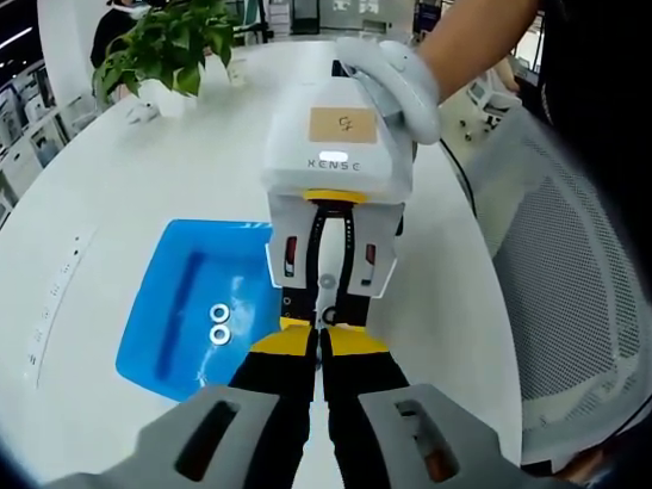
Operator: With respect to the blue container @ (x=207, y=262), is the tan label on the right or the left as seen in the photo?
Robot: Right.
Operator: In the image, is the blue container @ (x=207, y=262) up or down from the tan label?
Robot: Down.
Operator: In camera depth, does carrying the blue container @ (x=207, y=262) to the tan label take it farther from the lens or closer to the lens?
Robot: Closer.
